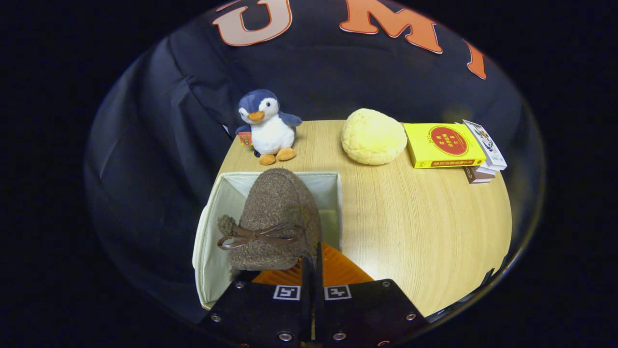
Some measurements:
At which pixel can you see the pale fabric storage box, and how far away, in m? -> (212, 232), 0.200 m
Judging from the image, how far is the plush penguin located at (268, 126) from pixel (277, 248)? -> Around 0.350 m
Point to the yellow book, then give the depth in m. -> (443, 144), 0.350 m
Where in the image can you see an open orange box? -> I can't answer that: there isn't an open orange box in the photo.
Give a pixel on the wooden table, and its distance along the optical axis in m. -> (424, 227), 0.299 m
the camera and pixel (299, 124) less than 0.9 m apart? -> Yes
